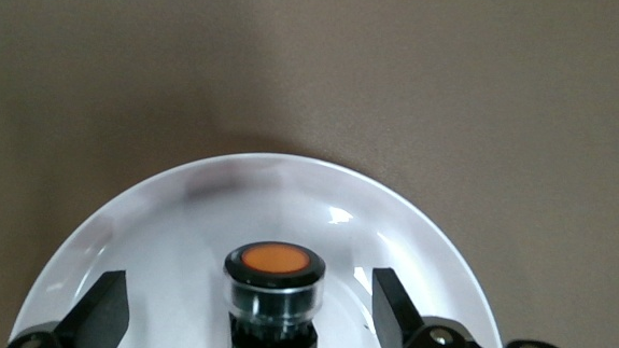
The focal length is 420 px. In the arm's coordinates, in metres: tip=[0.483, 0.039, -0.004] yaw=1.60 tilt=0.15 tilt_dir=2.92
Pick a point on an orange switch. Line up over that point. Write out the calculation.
Orange switch: at (275, 280)
Going straight down, the gripper lands at: (249, 277)
Offset right in the picture ≈ 0.009 m
Offset up in the picture ≈ 0.011 m
Picture right, in the arm's axes = (cos(yaw), sin(yaw)) = (cos(1.60), sin(1.60)) = (-0.029, 1.000)
Picture up, in the arm's axes = (-sin(yaw), cos(yaw)) = (-1.000, -0.029)
Move = offset right × picture right + offset up × picture up = 0.009 × (-0.029, 1.000) + 0.011 × (-1.000, -0.029) = (-0.011, 0.009) m
Target = tip + move = (0.483, 0.039) + (-0.011, 0.009) = (0.472, 0.048) m
Distance to move = √((-0.011)² + 0.009²) = 0.014 m
Lined up before the move (within 0.02 m)? 0.014 < 0.02, so yes
